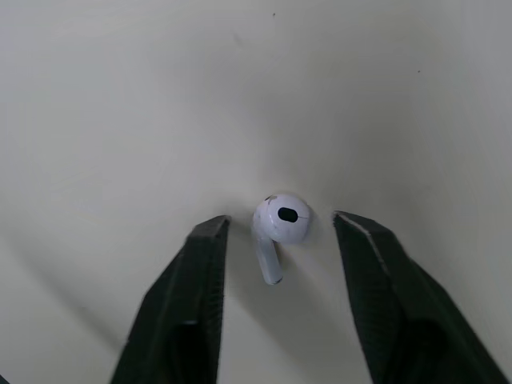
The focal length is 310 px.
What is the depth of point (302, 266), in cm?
10.3
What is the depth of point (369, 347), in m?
0.073
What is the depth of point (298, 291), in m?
0.105
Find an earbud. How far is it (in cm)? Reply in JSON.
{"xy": [282, 218], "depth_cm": 9.7}
